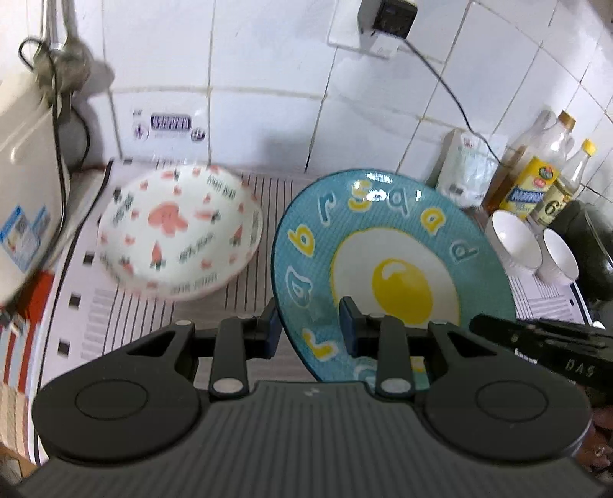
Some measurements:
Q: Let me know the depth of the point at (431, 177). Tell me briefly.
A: Maybe 18.6 inches.
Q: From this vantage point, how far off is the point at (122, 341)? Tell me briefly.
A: The camera is 8.9 inches from the point at (122, 341).
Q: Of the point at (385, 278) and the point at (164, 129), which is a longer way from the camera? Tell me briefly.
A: the point at (164, 129)
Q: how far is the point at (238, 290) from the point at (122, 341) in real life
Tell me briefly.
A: It's about 5.4 inches.
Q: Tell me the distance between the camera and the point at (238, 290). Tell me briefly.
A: It's about 11.6 inches away.
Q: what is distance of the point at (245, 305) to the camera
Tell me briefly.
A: It's roughly 11.2 inches from the lens.
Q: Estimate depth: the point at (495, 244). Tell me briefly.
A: Estimated at 14.1 inches.
